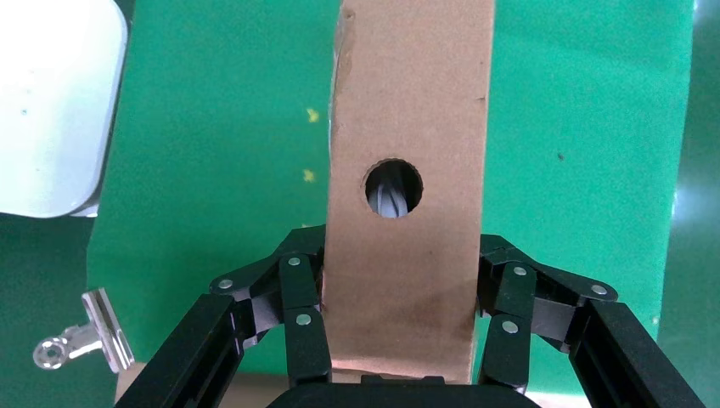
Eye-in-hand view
(1) How far is the surface at (24,161) from where the picture was taken?
Solution: approximately 0.340 m
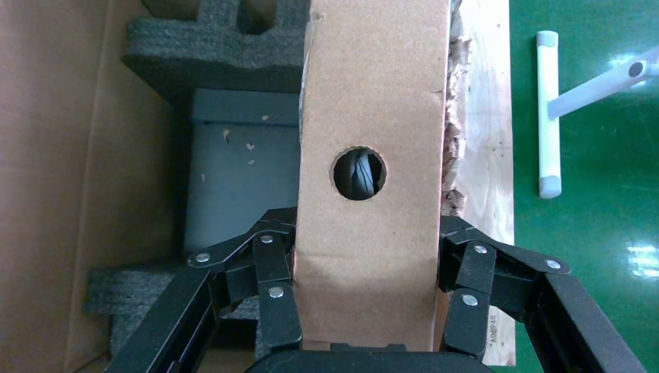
(2) How far is the surface at (415,211) from where the picture was taken?
Solution: approximately 0.117 m
